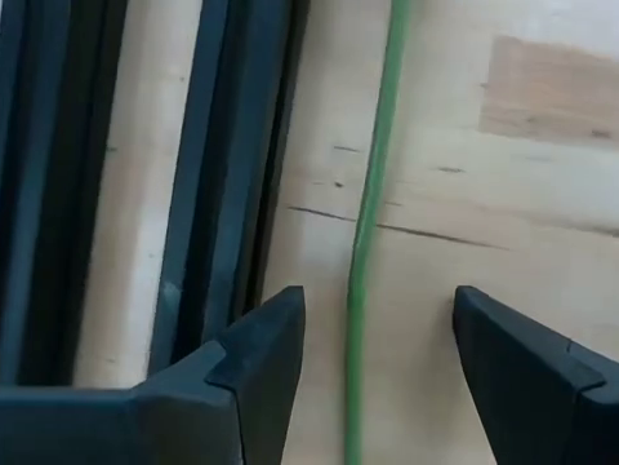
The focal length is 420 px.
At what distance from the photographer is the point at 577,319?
10.1 cm

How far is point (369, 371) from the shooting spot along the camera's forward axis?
114 mm

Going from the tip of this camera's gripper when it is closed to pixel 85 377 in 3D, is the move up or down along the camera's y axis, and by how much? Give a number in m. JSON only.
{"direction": "down", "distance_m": 0.021}

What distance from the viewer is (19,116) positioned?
11.5 centimetres

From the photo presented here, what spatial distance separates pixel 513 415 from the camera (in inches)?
2.88

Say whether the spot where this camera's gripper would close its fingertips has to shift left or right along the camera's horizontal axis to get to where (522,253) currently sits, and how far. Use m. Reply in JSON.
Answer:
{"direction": "right", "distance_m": 0.036}

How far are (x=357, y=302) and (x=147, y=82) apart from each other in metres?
0.083

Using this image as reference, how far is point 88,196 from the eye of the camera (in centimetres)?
12.1

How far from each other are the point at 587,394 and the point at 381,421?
0.068 metres

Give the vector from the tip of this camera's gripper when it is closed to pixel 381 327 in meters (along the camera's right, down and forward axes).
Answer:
(0.000, 0.006, 0.005)

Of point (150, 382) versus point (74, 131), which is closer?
point (150, 382)

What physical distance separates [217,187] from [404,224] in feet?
0.164

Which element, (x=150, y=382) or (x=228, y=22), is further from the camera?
(x=228, y=22)

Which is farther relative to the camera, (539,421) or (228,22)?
(228,22)

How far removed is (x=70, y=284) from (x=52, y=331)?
13 millimetres

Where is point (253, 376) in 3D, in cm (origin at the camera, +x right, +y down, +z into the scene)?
(-0.8, 2.2, 6.3)

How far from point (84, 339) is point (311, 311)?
0.214ft

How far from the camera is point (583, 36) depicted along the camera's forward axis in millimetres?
100

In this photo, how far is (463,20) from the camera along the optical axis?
108mm

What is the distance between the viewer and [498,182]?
4.15 inches

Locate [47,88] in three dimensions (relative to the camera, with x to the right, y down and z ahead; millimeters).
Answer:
(-67, -37, 114)

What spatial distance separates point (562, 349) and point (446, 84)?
0.073 m

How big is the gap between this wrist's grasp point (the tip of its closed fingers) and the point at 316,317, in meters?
0.021

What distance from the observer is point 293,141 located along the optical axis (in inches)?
4.69

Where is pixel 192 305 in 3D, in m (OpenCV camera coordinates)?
(-0.030, 0.019, 0.110)
